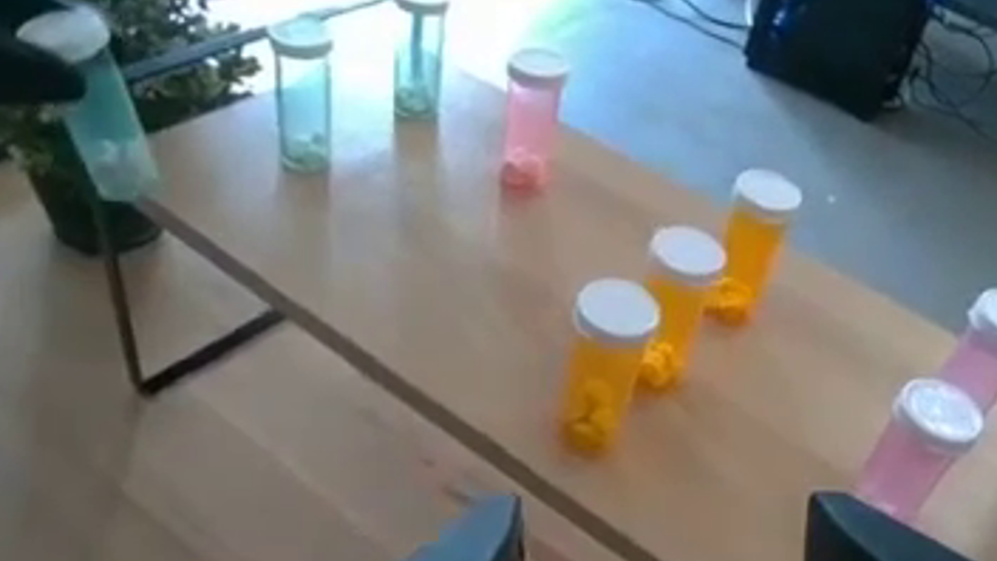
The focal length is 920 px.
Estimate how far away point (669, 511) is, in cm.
31.5
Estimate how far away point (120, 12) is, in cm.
44.4
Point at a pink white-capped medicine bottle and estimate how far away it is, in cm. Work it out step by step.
Location: (539, 69)
Edge pixels: (530, 191), (539, 49)
Apparent size = sqrt((539 - 530)**2 + (191 - 49)**2) = 142 px
Real size ~ 6.5 cm
Distance from the camera = focal length * real size / apparent size = 920 * 6.5 / 142 = 42.1 cm
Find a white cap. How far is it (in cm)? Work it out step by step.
Location: (616, 310)
Edge pixels: (576, 311), (658, 311)
Apparent size = 658 - 576 = 82 px
Real size ~ 2.6 cm
Distance from the camera = focal length * real size / apparent size = 920 * 2.6 / 82 = 29.2 cm
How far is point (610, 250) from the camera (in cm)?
41.3
